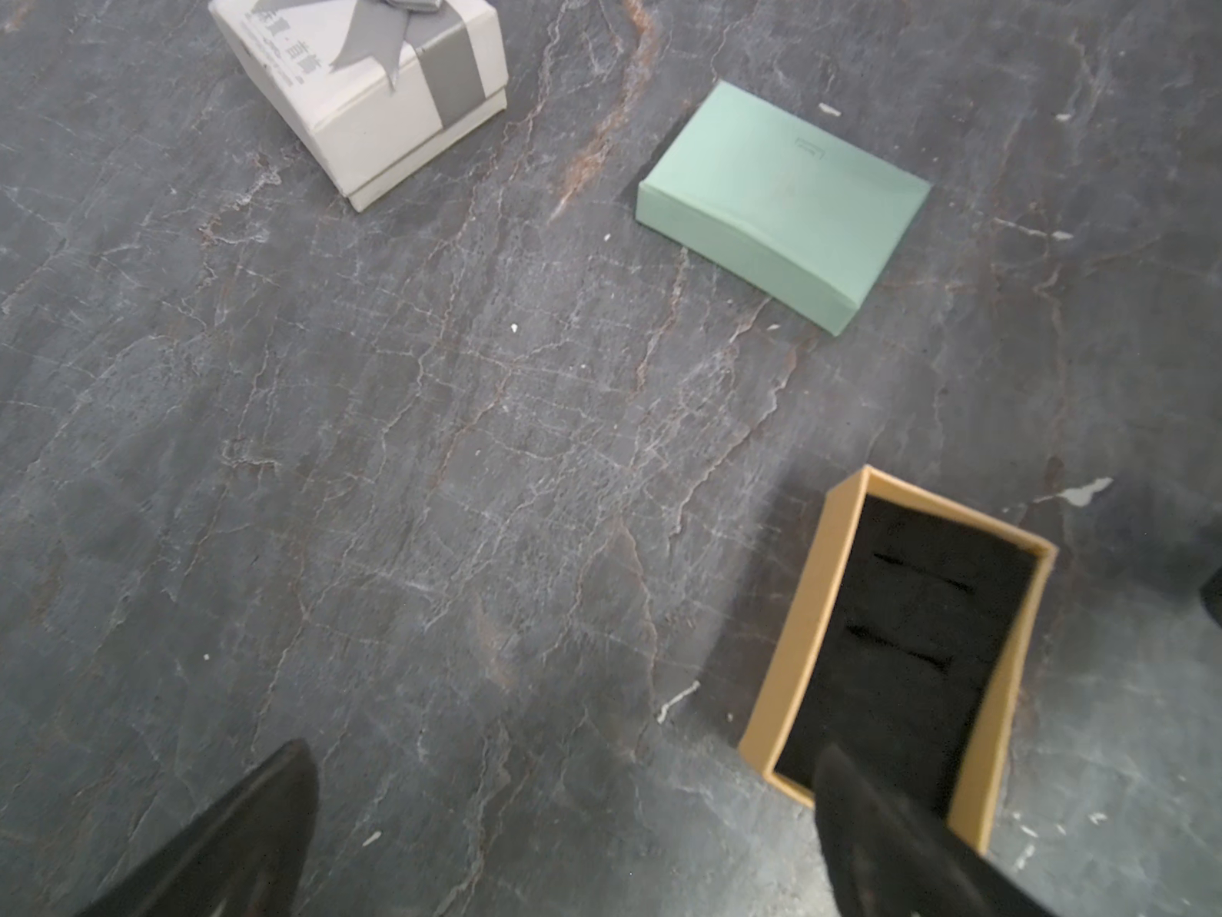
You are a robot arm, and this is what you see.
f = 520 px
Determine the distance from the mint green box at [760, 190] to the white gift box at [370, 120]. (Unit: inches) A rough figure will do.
about 5 inches
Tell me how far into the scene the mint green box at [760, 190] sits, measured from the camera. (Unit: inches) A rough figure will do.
about 7 inches
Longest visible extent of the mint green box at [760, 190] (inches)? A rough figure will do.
about 3 inches
